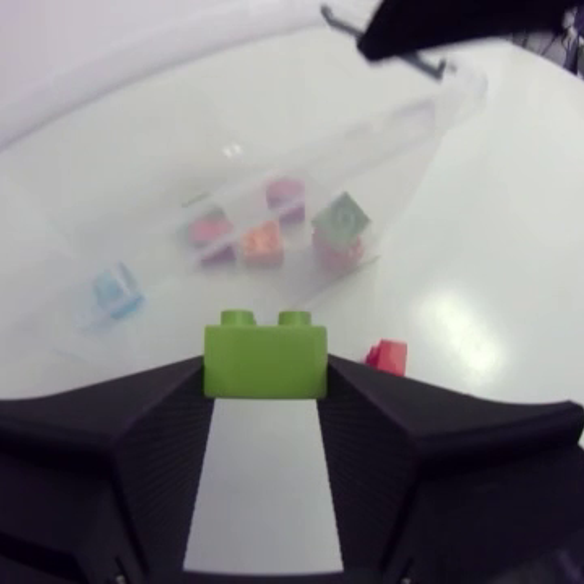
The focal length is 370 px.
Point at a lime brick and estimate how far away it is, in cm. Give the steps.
Pixel: (266, 352)
Opposite edges: (203, 354), (326, 354)
Size in the image = 326 - 203 = 123 px
True size ~ 3.4 cm
Distance from the camera = focal length * true size / size in the image = 370 * 3.4 / 123 = 10.2 cm
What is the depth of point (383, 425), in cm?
5.3
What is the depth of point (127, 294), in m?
0.112
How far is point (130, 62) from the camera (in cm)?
21.6
